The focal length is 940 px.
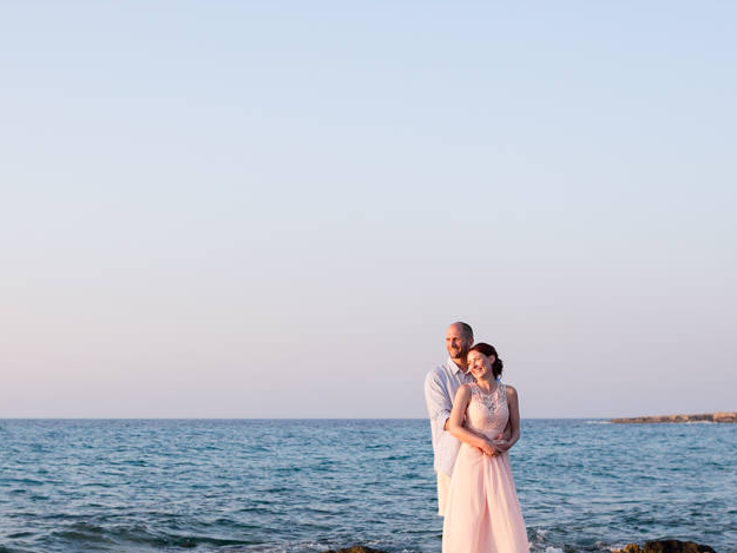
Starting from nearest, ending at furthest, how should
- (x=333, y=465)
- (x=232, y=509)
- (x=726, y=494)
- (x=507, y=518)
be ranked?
(x=507, y=518) → (x=232, y=509) → (x=726, y=494) → (x=333, y=465)

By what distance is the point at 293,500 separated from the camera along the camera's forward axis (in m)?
21.1

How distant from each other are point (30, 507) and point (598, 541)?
11.2 metres

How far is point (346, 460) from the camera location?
3674 centimetres

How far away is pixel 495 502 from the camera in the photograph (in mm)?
8072

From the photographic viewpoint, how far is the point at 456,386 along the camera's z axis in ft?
29.1

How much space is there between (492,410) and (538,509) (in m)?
12.3

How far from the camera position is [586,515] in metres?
18.6

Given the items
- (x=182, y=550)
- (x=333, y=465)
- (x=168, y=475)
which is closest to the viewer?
(x=182, y=550)

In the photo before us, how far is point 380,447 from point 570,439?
71.2 ft

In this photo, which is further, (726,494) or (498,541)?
(726,494)

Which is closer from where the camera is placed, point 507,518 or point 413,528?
point 507,518

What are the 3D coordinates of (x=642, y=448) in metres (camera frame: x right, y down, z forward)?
(14.80, 9.38, 50.35)

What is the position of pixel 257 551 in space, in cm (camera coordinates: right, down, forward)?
(-169, 421, 1418)

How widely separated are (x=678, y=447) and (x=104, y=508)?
40.2 m

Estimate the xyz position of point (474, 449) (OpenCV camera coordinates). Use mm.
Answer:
(926, 1523, 8128)

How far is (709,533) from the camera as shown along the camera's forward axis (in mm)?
16198

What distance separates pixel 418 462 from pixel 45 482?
1488 centimetres

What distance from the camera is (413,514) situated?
1830 centimetres

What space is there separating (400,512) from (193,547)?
533cm

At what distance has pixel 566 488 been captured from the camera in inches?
961

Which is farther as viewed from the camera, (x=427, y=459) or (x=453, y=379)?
(x=427, y=459)

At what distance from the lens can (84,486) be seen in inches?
936
